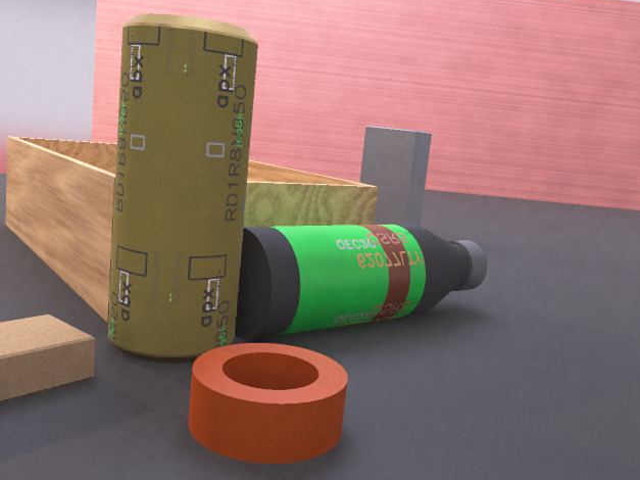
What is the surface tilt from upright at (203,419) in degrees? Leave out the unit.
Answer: 0
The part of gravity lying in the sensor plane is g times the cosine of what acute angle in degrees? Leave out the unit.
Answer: 10
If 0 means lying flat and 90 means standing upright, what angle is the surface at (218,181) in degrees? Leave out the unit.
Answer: 90
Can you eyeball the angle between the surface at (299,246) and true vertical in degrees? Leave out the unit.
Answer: 51
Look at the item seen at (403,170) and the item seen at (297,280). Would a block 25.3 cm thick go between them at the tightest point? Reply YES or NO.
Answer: NO
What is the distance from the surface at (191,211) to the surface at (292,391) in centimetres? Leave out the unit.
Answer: 8.5
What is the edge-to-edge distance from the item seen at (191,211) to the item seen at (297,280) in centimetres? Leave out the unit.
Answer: 0.5
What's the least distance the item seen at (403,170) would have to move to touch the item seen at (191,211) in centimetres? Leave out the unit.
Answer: 29.4
